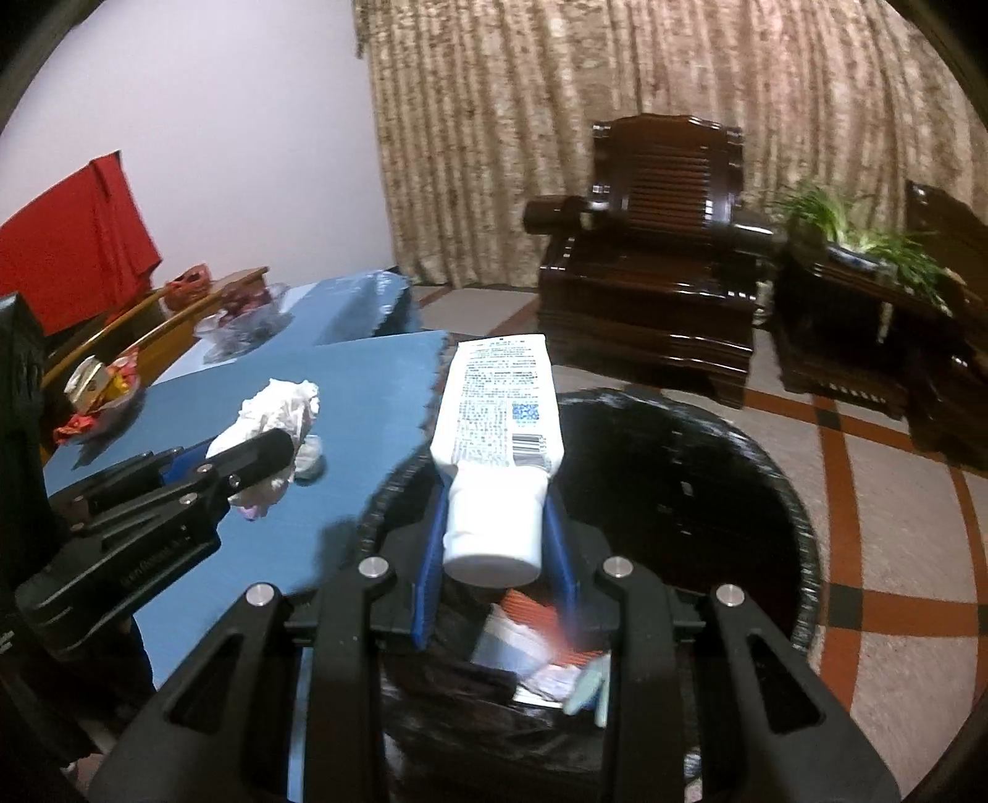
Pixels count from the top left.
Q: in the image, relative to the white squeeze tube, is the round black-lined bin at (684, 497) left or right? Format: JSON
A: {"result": "right"}
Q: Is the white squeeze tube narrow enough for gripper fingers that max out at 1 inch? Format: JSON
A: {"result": false}
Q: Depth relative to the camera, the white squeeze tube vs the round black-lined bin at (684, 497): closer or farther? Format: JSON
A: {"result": "closer"}
